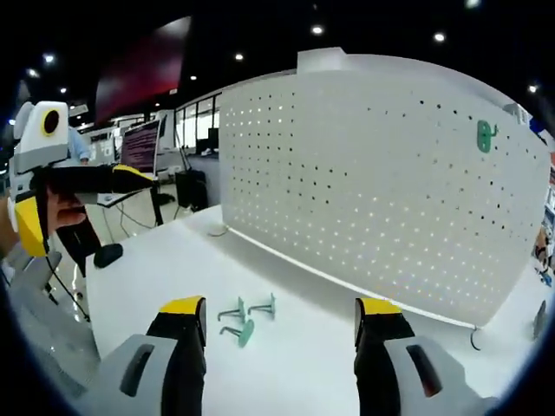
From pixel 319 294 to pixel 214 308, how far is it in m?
0.182

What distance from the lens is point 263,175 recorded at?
0.362 metres

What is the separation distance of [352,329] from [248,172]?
0.360 metres

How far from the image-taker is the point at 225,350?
18.9 centimetres

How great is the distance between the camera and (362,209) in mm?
259

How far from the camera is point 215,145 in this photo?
101.01 inches

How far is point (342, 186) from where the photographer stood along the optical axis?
0.886 feet

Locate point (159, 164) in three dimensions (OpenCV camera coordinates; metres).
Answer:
(-3.074, -1.276, 3.789)

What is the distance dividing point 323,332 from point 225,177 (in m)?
0.401

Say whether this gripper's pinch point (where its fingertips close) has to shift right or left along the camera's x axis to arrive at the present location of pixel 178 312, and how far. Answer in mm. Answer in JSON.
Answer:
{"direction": "left", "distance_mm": 66}

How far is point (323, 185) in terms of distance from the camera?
288 mm

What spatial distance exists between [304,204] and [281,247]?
11.8cm

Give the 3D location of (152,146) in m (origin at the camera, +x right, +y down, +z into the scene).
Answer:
(-0.506, -0.267, 0.558)

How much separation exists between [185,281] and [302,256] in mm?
240

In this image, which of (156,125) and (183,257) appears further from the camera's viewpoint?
(156,125)

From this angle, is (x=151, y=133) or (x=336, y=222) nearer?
(x=336, y=222)

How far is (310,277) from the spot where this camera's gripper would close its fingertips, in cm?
22.9

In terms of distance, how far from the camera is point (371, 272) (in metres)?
0.277

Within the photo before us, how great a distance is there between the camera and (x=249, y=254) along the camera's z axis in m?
0.403

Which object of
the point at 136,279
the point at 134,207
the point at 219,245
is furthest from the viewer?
the point at 134,207

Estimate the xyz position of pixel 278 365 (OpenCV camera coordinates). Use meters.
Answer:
(-0.002, 0.194, 0.176)

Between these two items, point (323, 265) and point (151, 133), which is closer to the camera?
point (323, 265)

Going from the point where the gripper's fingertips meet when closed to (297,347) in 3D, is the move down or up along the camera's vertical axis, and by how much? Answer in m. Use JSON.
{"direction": "down", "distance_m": 0.127}

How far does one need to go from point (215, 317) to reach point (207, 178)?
236.5 cm

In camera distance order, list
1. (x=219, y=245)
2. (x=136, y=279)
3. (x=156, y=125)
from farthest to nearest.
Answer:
(x=156, y=125) → (x=219, y=245) → (x=136, y=279)

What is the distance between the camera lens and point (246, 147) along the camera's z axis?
366mm

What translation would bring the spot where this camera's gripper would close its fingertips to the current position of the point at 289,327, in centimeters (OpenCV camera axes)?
(0.2, 11.2, 10.8)
